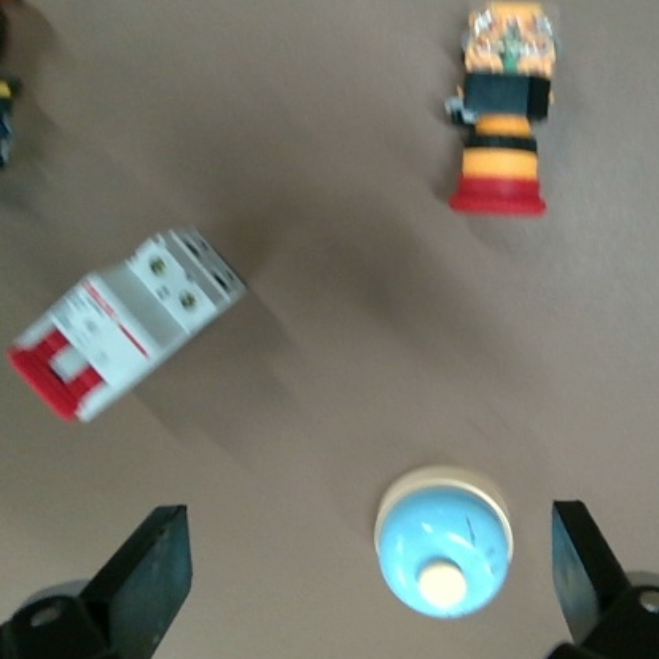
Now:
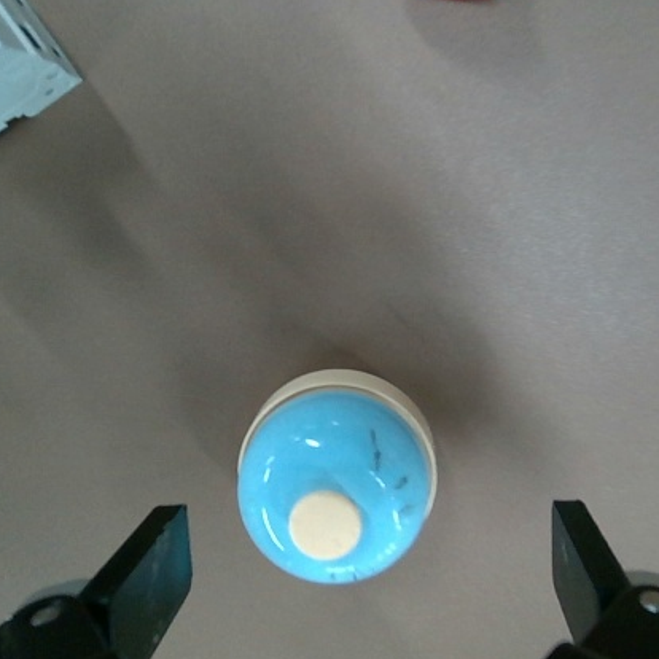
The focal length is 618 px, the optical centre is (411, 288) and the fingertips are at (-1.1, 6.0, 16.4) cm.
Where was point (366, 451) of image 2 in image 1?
[464, 533]
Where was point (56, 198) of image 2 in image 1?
[235, 367]
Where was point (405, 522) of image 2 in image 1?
[494, 576]
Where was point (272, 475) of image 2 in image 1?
[403, 550]
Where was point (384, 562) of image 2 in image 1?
[482, 603]
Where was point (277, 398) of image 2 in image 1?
[398, 491]
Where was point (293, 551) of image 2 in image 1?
[422, 600]
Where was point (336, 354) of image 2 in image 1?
[435, 455]
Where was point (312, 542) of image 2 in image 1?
[435, 594]
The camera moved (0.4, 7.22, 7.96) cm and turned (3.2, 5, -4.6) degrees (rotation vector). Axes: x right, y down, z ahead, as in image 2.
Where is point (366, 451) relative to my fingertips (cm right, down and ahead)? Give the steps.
Same point in image 1: (464, 533)
Lens distortion: small
Without the rotation = (464, 533) rotated by (-3.2, -5, 4.6) degrees = (389, 575)
Parallax in y = 575 - 451 = 124 px
Pixels from centre = 575 - 288 = 287 px
Depth = (focal length * move down - pixels from centre * move ahead) / parallax = (618 * 7.22 - 287 * 7.96) / 124 = (4461.96 - 2284.52) / 124 = 2177.44 / 124 = 17.6 cm
Right of the camera = (x - centre x) * depth / focal length = (366 - 411) * 17.6 / 618 = -1.3 cm
Down from the camera = (y - centre y) * depth / focal length = (451 - 288) * 17.6 / 618 = 4.6 cm
From the fingertips = (right, down, depth) - fingertips = (-1.3, 4.6, 17.6) - (-1.1, 6.0, 16.4) = (-0.2, -1.4, 1.2) cm
Between the fingers? maybe
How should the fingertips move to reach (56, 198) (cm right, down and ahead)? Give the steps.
Same point in image 1: (235, 367)
Lens distortion: small
Without the rotation = (235, 367) rotated by (-3.2, -5, 4.6) degrees = (166, 388)
Parallax in y = 388 - 198 = 190 px
Pixels from centre = 388 - 288 = 100 px
Depth = (focal length * move down - pixels from centre * move ahead) / parallax = (618 * 7.22 - 100 * 7.96) / 190 = (4461.96 - 796) / 190 = 3665.96 / 190 = 19.3 cm
Right of the camera = (x - centre x) * depth / focal length = (56 - 411) * 19.3 / 618 = -11.1 cm
Down from the camera = (y - centre y) * depth / focal length = (198 - 288) * 19.3 / 618 = -2.8 cm
From the fingertips = (right, down, depth) - fingertips = (-11.1, -2.8, 19.3) - (-1.1, 6.0, 16.4) = (-10.0, -8.8, 2.9) cm
Between the fingers? no
